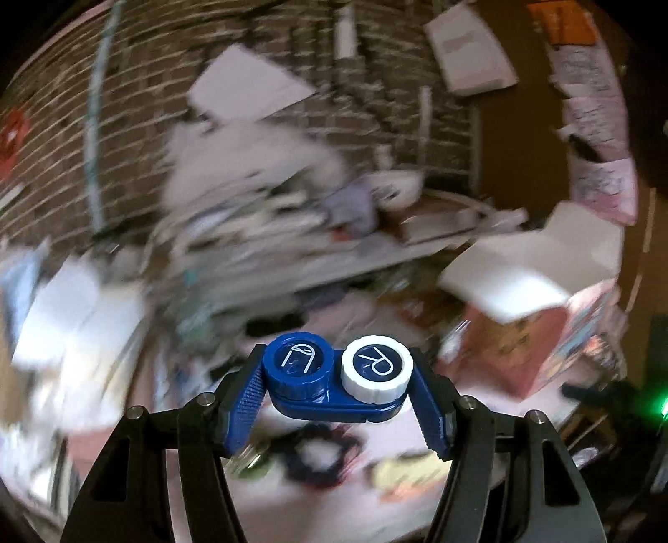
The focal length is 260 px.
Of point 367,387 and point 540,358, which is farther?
point 540,358

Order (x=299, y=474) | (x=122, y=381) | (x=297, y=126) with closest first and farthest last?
1. (x=122, y=381)
2. (x=299, y=474)
3. (x=297, y=126)

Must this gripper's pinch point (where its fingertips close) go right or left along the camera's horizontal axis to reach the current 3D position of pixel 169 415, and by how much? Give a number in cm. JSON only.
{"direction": "left", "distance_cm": 5.6}

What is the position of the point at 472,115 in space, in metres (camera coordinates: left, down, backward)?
(-0.477, -0.584, -0.644)

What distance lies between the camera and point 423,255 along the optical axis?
394 mm

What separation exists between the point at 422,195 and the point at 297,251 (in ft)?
0.986

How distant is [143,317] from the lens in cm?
19.2

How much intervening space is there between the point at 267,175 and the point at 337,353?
37.7 centimetres

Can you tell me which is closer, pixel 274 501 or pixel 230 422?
pixel 230 422

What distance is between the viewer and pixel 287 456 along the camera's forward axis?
0.170 m

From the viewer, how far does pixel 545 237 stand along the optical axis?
0.282 metres

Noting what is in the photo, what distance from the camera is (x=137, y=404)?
147 mm

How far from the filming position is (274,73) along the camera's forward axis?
18.91 inches

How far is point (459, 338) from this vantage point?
0.321 meters

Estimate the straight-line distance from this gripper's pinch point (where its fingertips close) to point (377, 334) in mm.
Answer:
218

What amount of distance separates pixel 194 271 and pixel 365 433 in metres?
0.297

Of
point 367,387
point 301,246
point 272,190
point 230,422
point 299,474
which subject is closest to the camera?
point 230,422

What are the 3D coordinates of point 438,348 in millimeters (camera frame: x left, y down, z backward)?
(-137, 84, -313)

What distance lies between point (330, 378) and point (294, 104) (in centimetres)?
67.6

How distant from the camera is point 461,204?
417 millimetres

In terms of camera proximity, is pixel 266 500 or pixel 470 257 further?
pixel 470 257

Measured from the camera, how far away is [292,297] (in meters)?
0.388

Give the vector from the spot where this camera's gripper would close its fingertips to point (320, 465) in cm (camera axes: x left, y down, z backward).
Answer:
(1.0, 10.6, -3.5)

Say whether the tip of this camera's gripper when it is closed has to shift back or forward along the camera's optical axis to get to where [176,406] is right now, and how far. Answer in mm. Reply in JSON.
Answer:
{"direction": "forward", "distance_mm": 62}

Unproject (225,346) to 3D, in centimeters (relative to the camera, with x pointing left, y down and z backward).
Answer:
(15.1, 8.5, -32.8)

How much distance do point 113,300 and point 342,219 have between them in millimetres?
338

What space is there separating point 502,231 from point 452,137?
422mm
